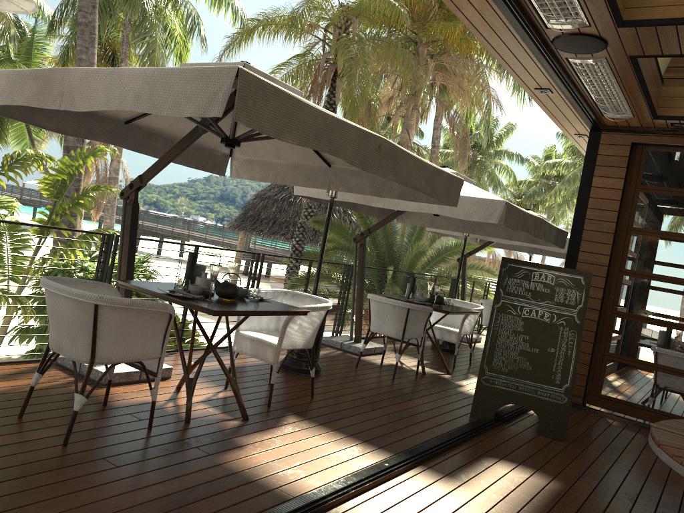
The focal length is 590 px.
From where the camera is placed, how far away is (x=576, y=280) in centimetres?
513

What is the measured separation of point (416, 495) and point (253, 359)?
2.78 m

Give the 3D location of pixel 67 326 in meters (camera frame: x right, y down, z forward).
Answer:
(-1.41, 0.42, 3.04)

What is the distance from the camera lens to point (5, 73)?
333 centimetres

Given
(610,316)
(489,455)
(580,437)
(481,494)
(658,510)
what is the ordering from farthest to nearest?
(610,316) > (580,437) > (489,455) > (658,510) > (481,494)

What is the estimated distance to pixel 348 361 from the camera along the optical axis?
6.41 meters

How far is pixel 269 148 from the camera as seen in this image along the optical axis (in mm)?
5102

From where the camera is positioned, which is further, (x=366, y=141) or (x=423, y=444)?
(x=423, y=444)

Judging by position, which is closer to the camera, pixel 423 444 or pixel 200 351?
pixel 423 444

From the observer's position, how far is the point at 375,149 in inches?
128

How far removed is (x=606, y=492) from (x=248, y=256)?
35459 mm

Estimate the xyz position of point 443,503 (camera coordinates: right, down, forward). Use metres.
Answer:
(0.54, 1.37, 3.13)

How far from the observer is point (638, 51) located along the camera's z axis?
4.20 m

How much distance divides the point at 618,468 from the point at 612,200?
2988mm

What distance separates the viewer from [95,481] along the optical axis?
2.66 meters

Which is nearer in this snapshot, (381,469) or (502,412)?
(381,469)

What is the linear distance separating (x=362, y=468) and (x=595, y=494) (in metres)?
1.52

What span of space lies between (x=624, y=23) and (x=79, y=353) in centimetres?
383

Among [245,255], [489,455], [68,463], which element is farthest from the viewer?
[245,255]

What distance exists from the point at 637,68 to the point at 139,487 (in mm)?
4400

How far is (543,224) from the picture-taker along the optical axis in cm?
619

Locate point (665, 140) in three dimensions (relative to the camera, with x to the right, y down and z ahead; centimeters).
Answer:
(330, -107, 604)

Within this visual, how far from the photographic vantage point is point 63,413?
134 inches
